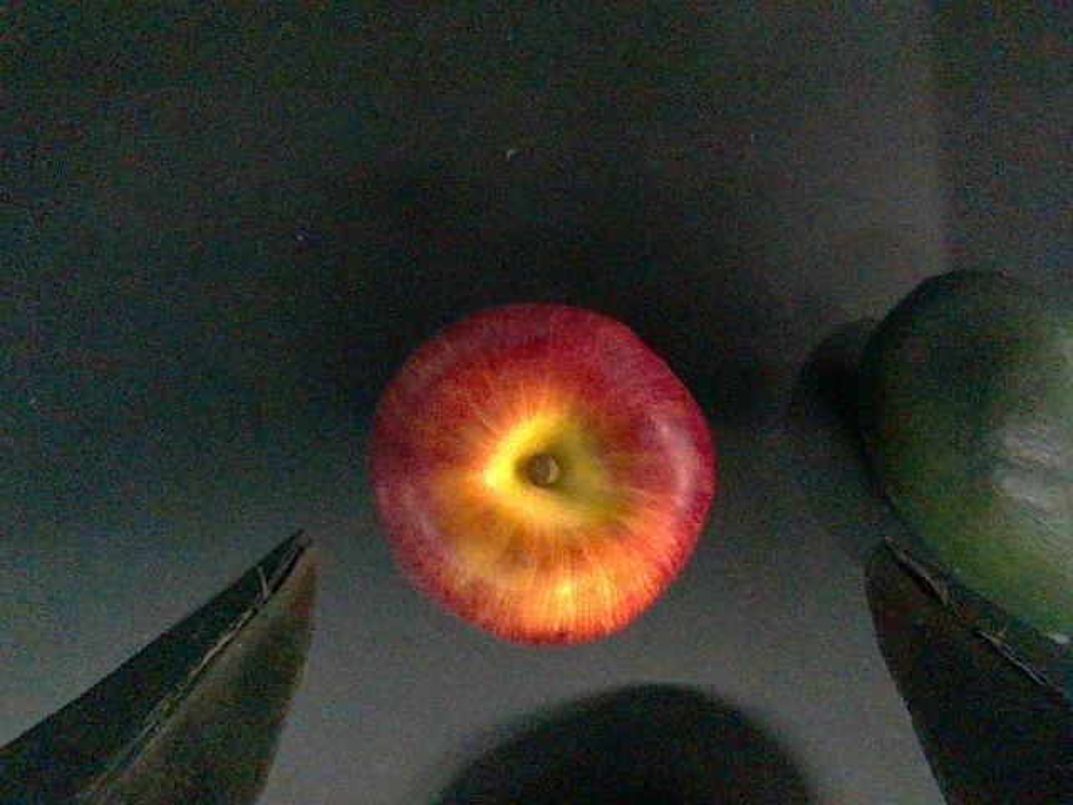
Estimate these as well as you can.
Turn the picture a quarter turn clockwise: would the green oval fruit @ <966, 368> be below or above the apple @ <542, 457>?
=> below
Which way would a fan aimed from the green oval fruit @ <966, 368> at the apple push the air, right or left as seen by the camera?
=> left
